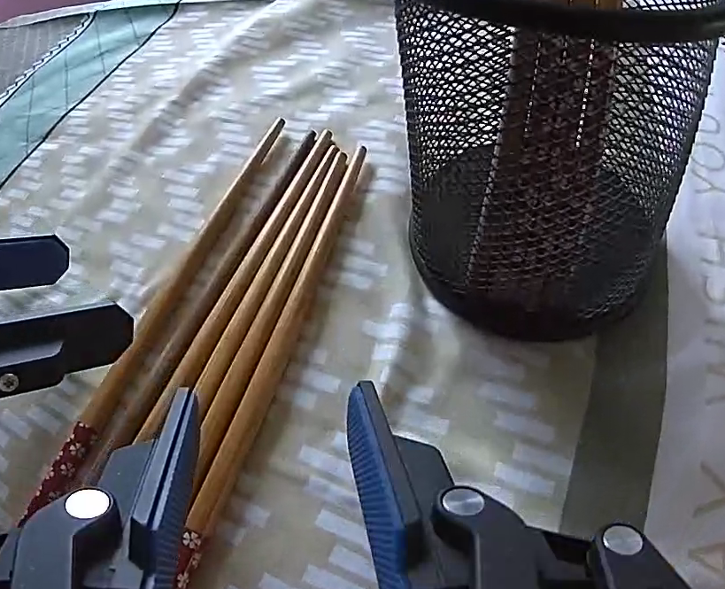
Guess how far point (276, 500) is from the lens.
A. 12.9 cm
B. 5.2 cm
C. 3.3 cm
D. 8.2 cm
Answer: A
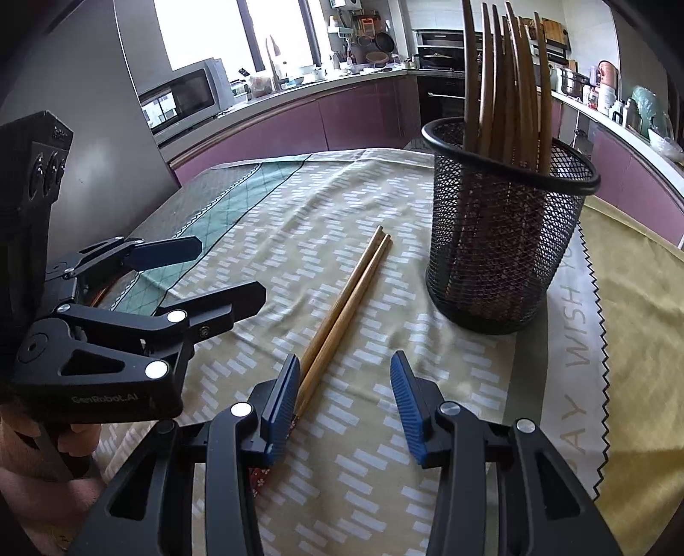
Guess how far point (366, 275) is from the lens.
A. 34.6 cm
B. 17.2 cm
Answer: B
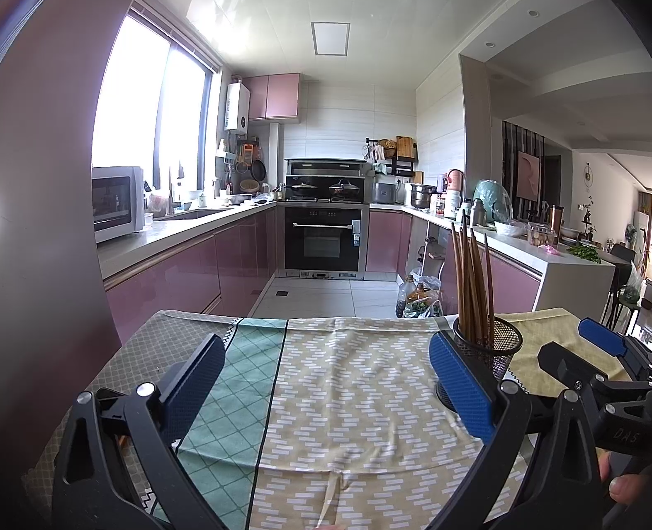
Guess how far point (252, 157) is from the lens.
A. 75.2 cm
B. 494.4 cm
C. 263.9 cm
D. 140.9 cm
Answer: C
